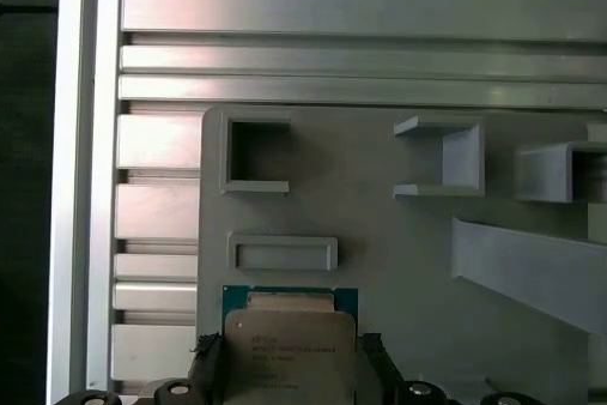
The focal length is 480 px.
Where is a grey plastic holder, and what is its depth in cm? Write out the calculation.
Position in the image: (580, 171)
Edges: (571, 141), (571, 201)
Span in the image = 201 - 141 = 60 px
True span ≈ 2.9 cm
Depth = focal length * true span / span in the image = 480 * 2.9 / 60 = 23.2 cm
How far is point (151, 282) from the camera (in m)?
0.271
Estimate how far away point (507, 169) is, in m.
0.265
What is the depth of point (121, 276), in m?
0.271
